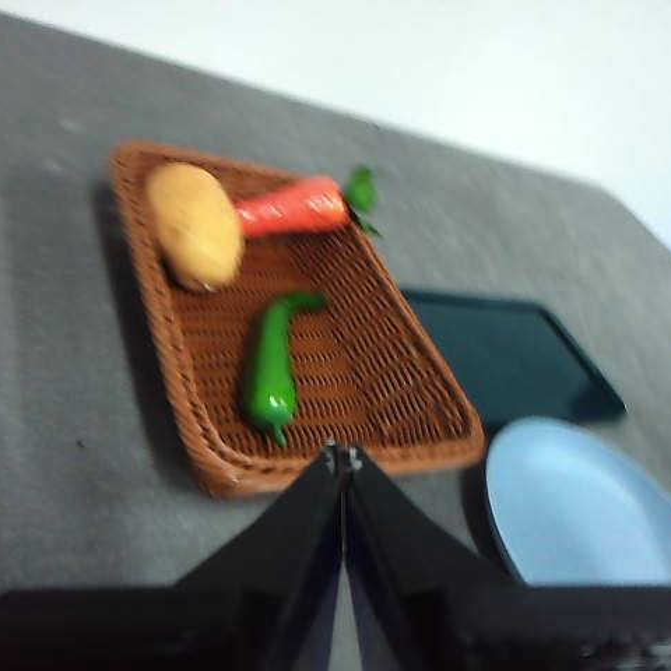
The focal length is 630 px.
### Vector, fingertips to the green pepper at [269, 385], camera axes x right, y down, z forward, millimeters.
(-43, 2, 239)

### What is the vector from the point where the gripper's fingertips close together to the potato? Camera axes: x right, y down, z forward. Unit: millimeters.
(-93, -100, 275)

